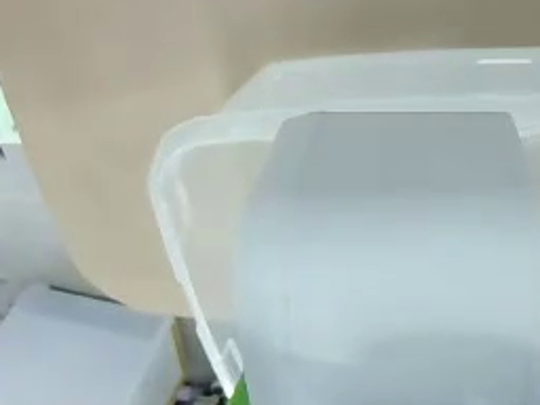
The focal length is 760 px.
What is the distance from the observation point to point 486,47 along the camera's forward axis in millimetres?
350

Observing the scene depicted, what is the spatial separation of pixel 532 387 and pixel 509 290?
1.6 centimetres

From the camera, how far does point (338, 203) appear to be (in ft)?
0.352

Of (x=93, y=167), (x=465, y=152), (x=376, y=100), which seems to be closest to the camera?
(x=465, y=152)

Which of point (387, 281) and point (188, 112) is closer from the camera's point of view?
point (387, 281)

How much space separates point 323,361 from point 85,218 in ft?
1.404

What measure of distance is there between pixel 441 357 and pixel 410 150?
3.6cm

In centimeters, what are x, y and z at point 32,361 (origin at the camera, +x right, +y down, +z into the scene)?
(-66.4, 44.5, 203.7)

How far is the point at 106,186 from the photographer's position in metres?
0.489

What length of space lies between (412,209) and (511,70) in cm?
21.8

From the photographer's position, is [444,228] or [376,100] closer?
[444,228]

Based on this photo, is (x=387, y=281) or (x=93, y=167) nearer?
(x=387, y=281)

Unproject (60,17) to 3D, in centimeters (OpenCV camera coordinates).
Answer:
(-12.2, -10.3, 41.8)

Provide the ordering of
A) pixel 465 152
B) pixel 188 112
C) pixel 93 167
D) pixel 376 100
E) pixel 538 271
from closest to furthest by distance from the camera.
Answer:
pixel 538 271
pixel 465 152
pixel 376 100
pixel 188 112
pixel 93 167

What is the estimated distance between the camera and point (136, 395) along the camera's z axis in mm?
1954

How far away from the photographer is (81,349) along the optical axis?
206.3 cm

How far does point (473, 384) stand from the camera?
10.4cm

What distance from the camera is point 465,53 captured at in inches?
13.49

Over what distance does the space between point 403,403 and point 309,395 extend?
1.4 cm

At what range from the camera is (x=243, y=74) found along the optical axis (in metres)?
0.404

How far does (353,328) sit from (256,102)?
22.7cm

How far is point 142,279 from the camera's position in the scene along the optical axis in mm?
535

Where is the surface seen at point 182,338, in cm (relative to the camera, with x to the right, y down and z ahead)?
(-25.4, 39.0, 216.5)
